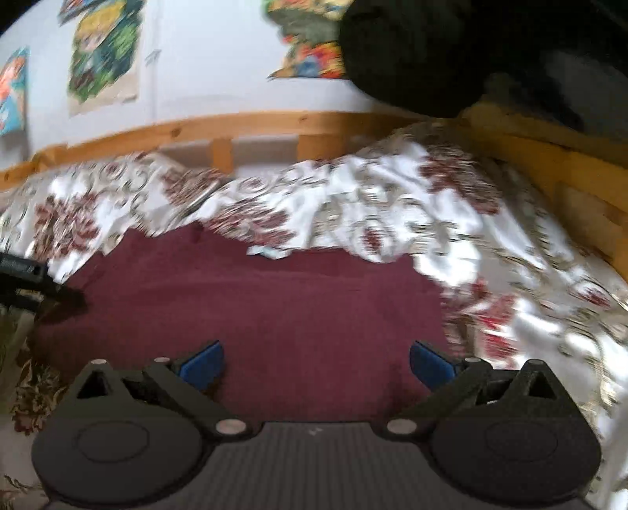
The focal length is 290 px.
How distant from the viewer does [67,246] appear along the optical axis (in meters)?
0.355

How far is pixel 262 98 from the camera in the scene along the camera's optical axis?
1.902ft

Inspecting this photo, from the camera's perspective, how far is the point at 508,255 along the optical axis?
11.80 inches

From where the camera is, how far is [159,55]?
0.488 m

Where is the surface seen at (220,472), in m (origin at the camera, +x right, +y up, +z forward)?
(-0.018, -0.036, 0.041)

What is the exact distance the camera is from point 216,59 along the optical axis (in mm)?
520

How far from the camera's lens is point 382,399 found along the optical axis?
0.579 feet

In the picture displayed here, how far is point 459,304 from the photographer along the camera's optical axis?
0.755 ft

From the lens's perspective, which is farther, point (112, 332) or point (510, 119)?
point (510, 119)

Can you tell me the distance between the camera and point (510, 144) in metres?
0.401

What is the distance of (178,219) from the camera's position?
0.441m

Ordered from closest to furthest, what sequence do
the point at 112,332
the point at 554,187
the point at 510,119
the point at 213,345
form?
the point at 213,345
the point at 112,332
the point at 554,187
the point at 510,119

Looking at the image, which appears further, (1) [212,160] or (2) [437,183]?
(1) [212,160]

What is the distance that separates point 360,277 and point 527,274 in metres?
0.193

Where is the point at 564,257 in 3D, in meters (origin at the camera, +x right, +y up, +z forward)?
(0.295, 0.019, 0.257)

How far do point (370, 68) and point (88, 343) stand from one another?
0.474m

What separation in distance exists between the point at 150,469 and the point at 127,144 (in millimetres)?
728

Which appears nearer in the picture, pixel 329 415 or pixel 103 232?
pixel 329 415

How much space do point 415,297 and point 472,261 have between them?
7.8 cm

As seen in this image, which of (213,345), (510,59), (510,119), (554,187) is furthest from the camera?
(510,119)

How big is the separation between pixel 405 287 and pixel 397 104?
30.2cm

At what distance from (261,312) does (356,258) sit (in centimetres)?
13.7

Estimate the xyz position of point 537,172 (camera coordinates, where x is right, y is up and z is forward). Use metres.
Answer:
(0.350, 0.162, 0.349)
